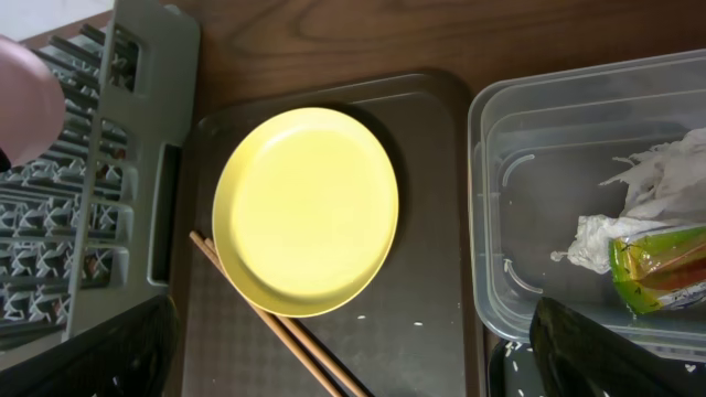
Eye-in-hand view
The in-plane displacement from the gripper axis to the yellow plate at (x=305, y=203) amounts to 43 mm left and 73 mm down.
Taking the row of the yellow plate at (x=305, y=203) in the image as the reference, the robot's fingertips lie below it.
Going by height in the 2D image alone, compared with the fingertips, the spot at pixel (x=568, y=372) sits lower.
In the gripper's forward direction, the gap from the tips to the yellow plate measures 230 mm.
